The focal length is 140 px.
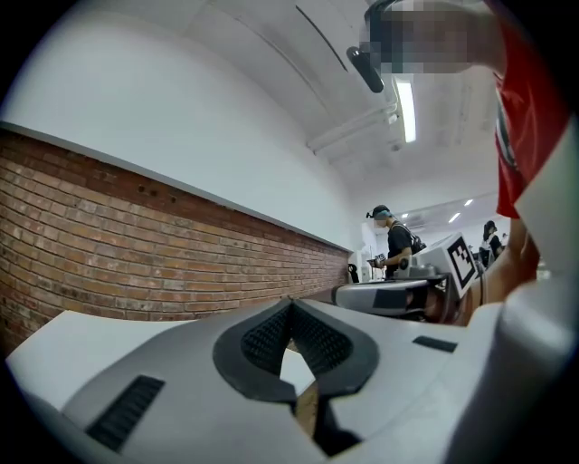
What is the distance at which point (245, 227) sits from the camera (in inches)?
42.14

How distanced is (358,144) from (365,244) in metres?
2.215

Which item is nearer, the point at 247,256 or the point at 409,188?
the point at 247,256

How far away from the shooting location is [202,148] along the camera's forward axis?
28.22 inches

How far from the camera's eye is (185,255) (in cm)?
69.1

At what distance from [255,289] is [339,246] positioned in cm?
175.7

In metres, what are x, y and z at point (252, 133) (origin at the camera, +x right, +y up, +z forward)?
(-0.348, 0.917, 1.091)

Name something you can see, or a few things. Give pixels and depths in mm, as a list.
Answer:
- person (393,246): 1230 mm

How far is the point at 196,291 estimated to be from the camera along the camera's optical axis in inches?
27.33

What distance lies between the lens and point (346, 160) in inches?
107.42

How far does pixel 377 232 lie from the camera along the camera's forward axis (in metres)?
5.586

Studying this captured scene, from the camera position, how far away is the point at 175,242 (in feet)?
2.141

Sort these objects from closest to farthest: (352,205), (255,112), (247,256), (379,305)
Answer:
(379,305) → (247,256) → (255,112) → (352,205)

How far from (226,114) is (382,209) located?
73.65 inches

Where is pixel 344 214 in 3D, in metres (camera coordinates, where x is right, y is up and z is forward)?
(1.132, 0.376, 2.752)

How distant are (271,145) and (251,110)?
0.457 metres

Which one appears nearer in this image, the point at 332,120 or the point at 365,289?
the point at 365,289

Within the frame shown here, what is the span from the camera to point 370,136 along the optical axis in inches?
80.58
